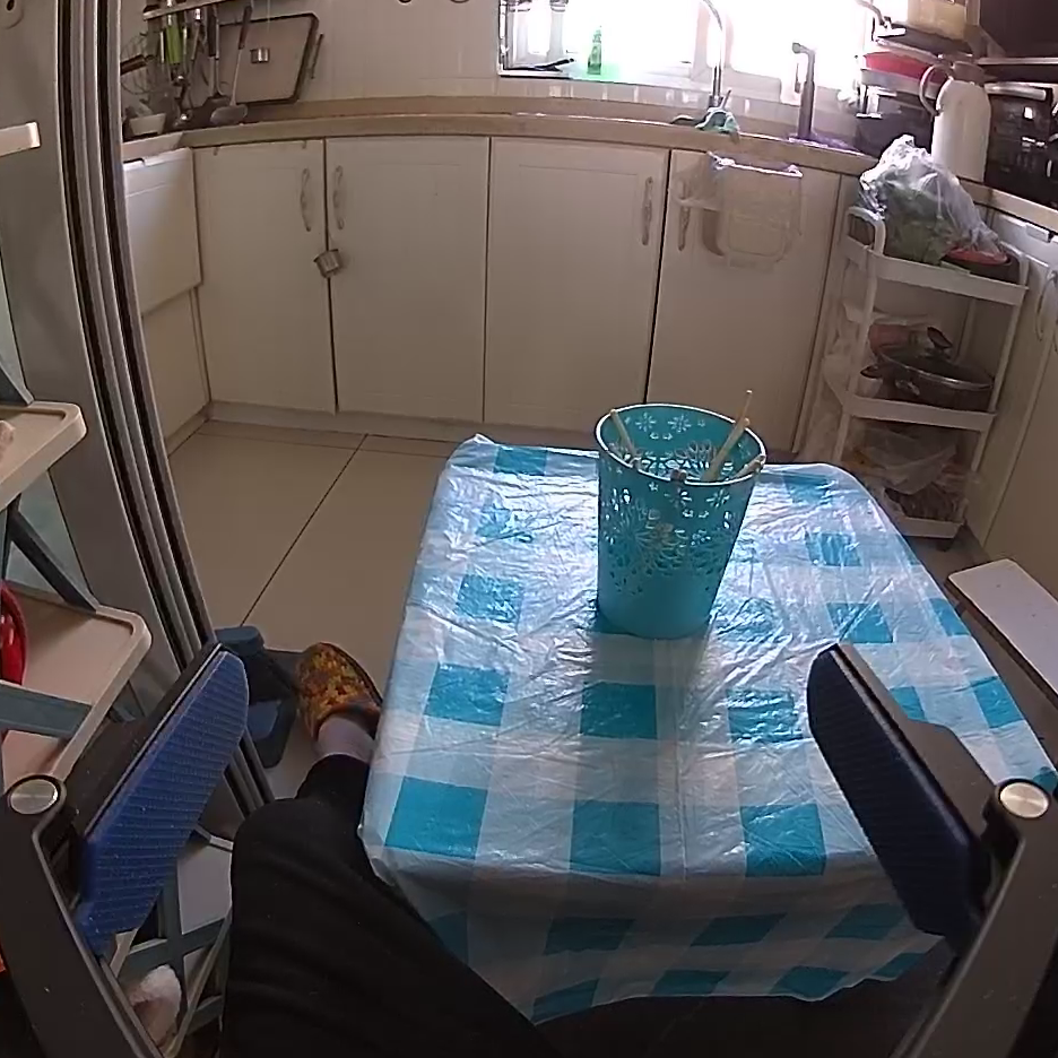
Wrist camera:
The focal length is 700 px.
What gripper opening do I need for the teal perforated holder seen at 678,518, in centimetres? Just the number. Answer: 11.3
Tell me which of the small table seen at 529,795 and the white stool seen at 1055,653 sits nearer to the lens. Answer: small table
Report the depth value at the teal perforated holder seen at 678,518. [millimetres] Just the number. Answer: 490
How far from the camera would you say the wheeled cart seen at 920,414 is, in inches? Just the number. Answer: 48.8
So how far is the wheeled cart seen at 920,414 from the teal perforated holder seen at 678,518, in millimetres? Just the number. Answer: 1028
